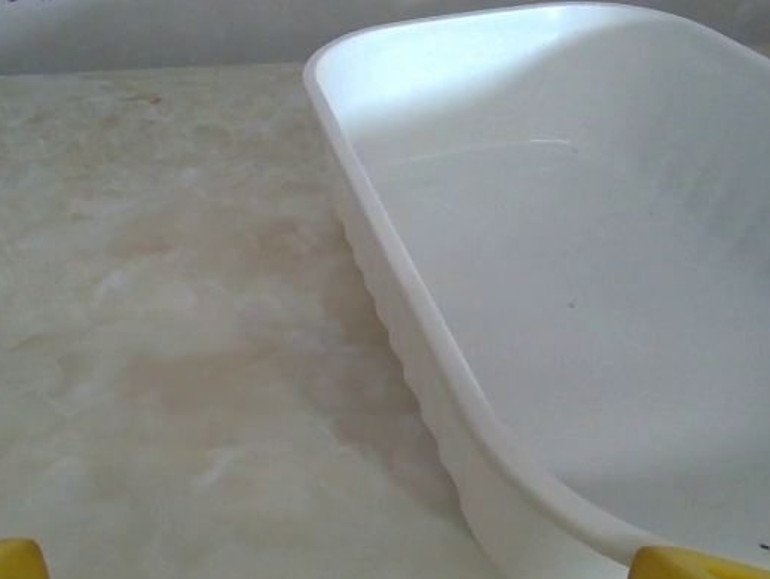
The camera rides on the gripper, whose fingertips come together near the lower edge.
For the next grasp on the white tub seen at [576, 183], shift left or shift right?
right
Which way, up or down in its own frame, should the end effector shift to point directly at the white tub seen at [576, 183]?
up
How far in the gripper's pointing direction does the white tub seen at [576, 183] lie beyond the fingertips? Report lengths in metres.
0.205
